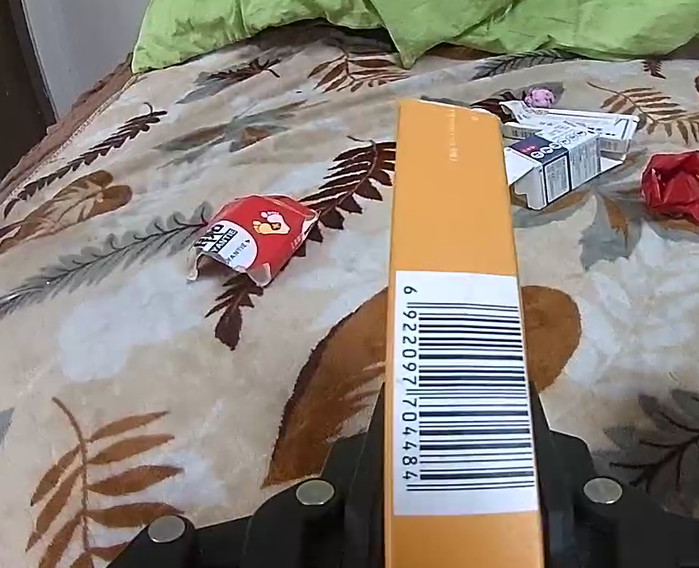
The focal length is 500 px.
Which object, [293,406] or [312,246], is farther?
[312,246]

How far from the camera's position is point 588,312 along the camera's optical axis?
0.800 ft

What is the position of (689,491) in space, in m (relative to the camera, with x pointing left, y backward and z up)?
(-0.135, -0.157, -0.090)

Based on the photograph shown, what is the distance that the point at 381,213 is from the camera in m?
0.340

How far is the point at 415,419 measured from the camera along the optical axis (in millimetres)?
76

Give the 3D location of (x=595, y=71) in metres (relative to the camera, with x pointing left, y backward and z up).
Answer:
(-0.282, -0.499, 0.256)

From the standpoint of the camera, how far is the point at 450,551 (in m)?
0.066

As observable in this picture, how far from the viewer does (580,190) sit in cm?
33.4

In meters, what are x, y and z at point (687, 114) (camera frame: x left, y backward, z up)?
(-0.344, -0.408, 0.180)

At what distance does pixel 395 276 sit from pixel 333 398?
0.151 meters

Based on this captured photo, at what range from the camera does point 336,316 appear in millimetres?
270

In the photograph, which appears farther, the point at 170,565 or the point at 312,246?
the point at 312,246

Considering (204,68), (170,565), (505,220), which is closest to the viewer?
(170,565)

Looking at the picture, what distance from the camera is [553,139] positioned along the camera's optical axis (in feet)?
1.078

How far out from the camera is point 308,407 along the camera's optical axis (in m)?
0.226

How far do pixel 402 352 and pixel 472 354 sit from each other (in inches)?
0.46

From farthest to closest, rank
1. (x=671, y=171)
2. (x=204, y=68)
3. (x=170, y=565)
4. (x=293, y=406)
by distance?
(x=204, y=68)
(x=671, y=171)
(x=293, y=406)
(x=170, y=565)

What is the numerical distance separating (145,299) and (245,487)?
6.13 inches

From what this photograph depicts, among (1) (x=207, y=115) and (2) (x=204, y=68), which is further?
(2) (x=204, y=68)

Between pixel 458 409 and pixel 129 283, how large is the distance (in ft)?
0.981

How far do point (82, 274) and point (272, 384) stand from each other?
203mm

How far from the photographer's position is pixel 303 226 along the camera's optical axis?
0.317 m

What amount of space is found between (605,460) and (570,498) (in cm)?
13.1
